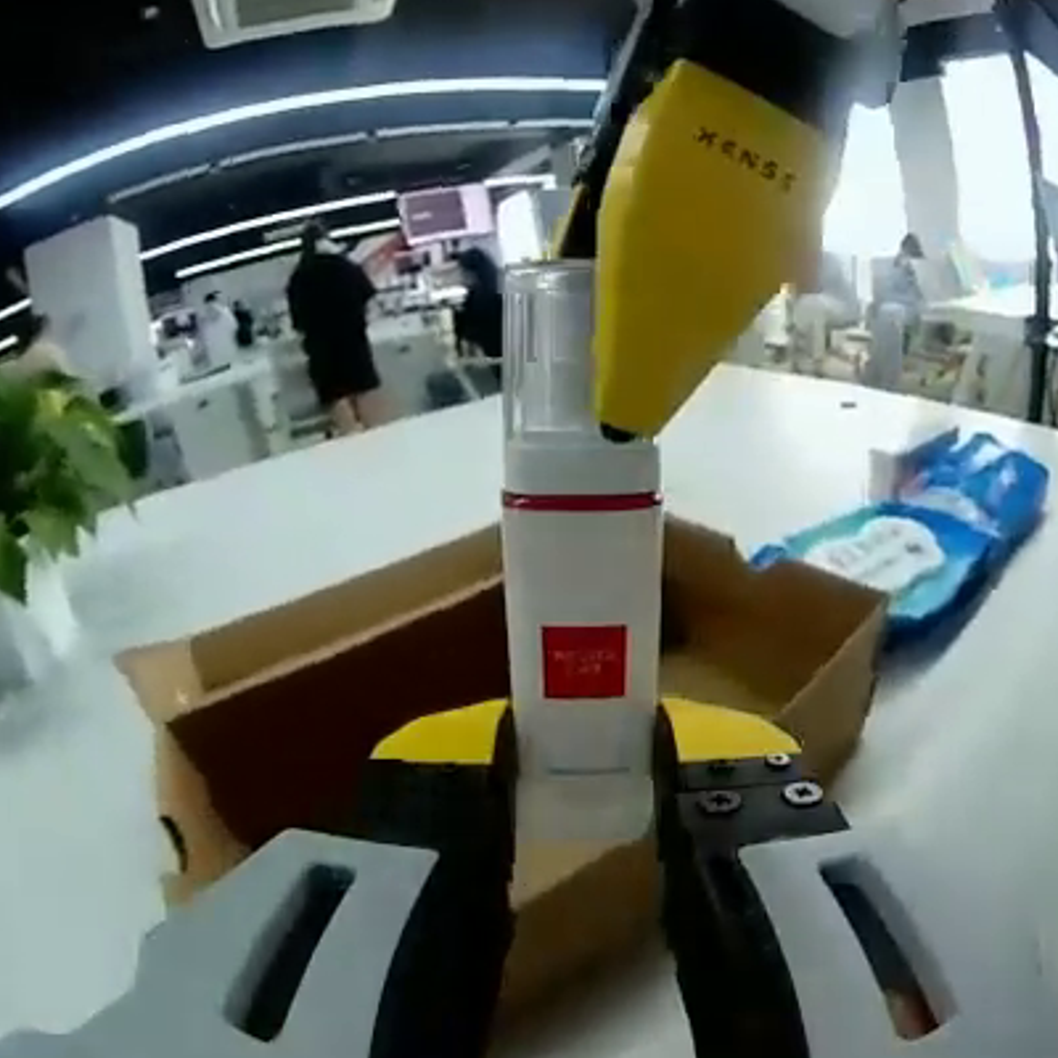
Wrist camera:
Operator: The white bottle less wide than 6.2 cm?
Robot: yes
Operator: I want the one farther from the camera, the brown cardboard shoe box or the blue packet.
Robot: blue packet
Operator: What is the Euclidean distance between the blue packet at x=929, y=543 and the brown cardboard shoe box at x=271, y=707, in cm? Digits only.
Robot: 40.0
